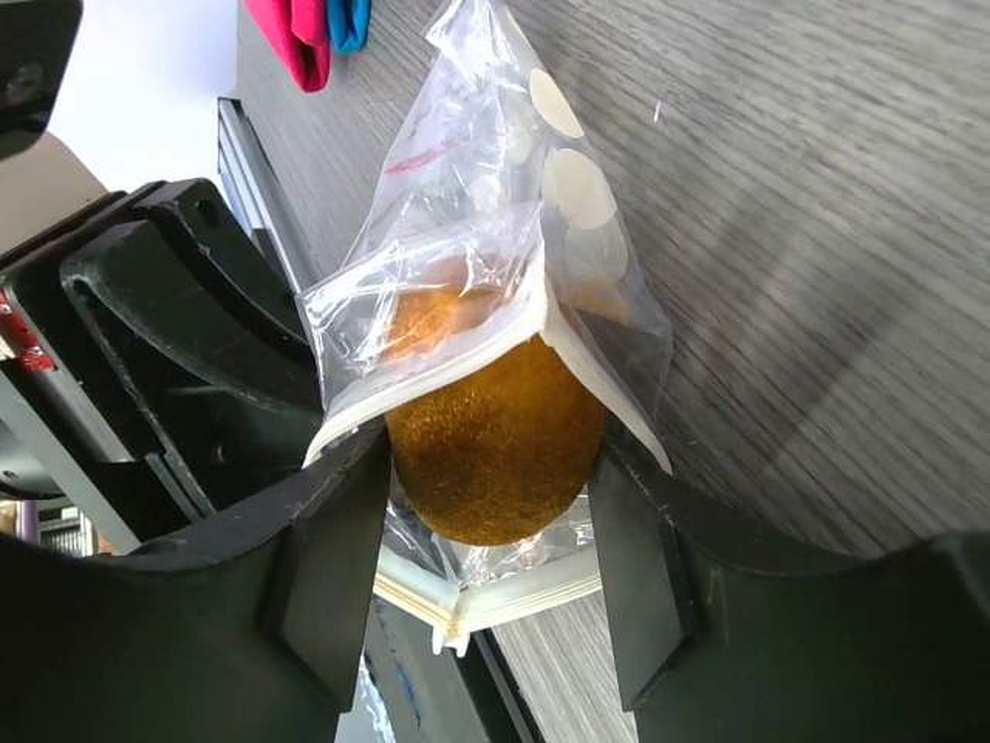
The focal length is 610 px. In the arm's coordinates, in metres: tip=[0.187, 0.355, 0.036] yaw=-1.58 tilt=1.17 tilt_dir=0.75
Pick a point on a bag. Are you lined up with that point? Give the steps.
Bag: at (492, 223)
Where the gripper would land if lowered vertically: (570, 431)
Gap right in the picture ~ 0.017 m (measured parallel to the ground, though from here the point appears left of the landing spot)
Gap up in the picture ~ 0.051 m
Picture right, in the arm's axes = (cos(yaw), sin(yaw)) = (cos(-1.58), sin(-1.58)) = (-0.009, -1.000)
Picture up, in the arm's axes = (-sin(yaw), cos(yaw)) = (1.000, -0.009)
Move = gap right * picture right + gap up * picture up = 0.017 * (-0.009, -1.000) + 0.051 * (1.000, -0.009) = (0.051, -0.017) m
Goal = tip + move = (0.187, 0.355) + (0.051, -0.017) = (0.238, 0.338) m
Distance to move = sqrt(0.051**2 + (-0.017)**2) = 0.054 m
Lined up (within 0.02 m)? 0.054 >= 0.02, so no
